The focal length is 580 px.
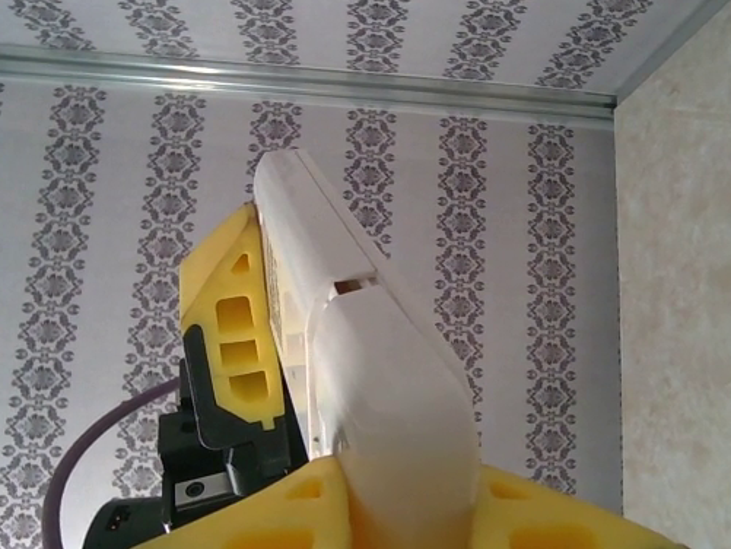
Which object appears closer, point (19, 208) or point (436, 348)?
point (436, 348)

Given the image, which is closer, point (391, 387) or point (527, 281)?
point (391, 387)

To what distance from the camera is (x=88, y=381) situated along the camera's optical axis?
2.474ft

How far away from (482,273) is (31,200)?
0.62 metres

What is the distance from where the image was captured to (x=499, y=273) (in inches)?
31.91

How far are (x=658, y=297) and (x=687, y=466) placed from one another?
7.37 inches

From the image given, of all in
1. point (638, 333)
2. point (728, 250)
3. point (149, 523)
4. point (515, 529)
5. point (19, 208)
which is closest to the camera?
point (515, 529)

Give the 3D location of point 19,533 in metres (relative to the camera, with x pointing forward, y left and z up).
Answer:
(0.720, 0.422, -0.317)

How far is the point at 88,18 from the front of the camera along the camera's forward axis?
28.28 inches

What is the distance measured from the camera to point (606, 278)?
81.5cm

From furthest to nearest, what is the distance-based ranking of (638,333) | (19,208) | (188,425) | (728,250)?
1. (19,208)
2. (638,333)
3. (728,250)
4. (188,425)

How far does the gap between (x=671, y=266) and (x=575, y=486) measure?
0.34m

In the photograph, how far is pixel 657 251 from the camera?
65.0 cm

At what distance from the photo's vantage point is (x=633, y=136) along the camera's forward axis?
2.367 ft

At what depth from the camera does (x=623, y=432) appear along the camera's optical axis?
707 millimetres

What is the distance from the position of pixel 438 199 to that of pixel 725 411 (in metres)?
0.45

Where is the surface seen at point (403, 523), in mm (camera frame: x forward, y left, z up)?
(76, -5, -33)

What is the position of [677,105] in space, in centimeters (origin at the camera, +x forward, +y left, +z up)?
(62.3, -35.2, 19.0)

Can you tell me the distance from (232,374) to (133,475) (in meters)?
0.66

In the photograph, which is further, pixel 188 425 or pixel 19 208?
pixel 19 208

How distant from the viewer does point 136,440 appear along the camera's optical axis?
74.6cm

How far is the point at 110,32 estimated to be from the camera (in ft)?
2.45

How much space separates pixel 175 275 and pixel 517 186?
496mm
